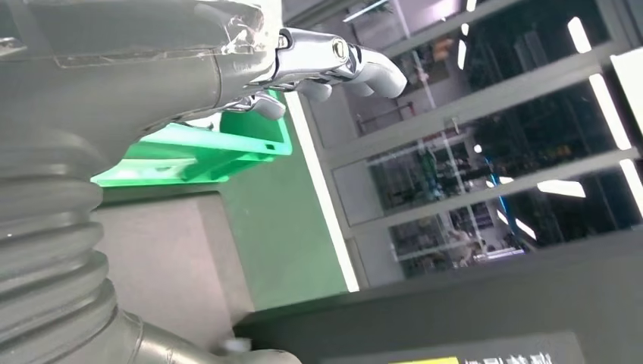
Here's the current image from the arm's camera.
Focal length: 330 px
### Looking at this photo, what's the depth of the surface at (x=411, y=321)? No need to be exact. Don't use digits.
Two hundred sixty-eight millimetres

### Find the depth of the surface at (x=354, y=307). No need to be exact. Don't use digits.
Two hundred eighty-eight millimetres

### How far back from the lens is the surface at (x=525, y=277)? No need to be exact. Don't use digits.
Two hundred thirty-seven millimetres

